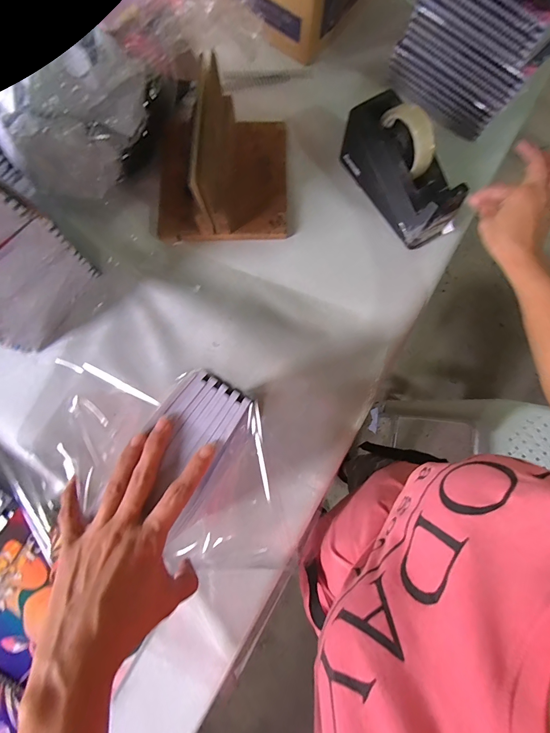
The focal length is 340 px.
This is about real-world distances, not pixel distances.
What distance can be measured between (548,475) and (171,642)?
438mm

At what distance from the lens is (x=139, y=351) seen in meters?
0.497

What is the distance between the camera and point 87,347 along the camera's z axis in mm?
502

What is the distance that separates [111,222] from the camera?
20.97 inches

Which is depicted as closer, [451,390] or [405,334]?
[405,334]

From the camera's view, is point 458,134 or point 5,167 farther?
point 458,134

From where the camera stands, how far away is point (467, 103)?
525 mm

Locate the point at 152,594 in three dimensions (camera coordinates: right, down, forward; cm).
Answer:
(-8.7, 16.2, 23.9)

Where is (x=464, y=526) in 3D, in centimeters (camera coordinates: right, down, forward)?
(12.3, 10.5, 21.9)

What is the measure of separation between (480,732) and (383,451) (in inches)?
20.08

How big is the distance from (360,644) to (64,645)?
0.180m

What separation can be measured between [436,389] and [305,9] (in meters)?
1.121

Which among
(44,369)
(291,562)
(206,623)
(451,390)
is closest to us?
(206,623)

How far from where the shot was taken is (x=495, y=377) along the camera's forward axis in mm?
1310

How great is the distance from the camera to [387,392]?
1273 mm

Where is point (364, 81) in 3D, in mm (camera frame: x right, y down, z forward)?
(156, -493, 582)

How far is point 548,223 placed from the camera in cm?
37.9

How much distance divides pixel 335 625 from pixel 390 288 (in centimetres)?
43.1

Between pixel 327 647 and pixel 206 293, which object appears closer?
pixel 327 647

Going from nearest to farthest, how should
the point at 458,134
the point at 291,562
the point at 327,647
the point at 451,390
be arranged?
the point at 327,647, the point at 291,562, the point at 458,134, the point at 451,390

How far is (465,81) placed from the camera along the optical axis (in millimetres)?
505

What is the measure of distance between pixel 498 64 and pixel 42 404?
2.567ft

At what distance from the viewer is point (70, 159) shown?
1.560 ft
